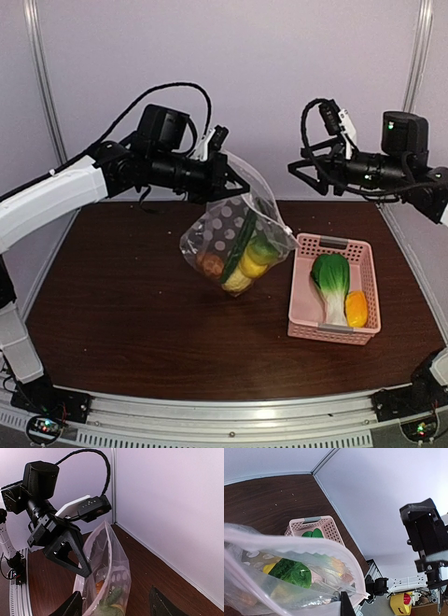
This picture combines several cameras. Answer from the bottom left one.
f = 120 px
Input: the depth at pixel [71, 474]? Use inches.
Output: 25.5
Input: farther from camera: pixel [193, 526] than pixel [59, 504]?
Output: no
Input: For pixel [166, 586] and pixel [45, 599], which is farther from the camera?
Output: pixel [166, 586]
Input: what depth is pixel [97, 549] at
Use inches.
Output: 7.9
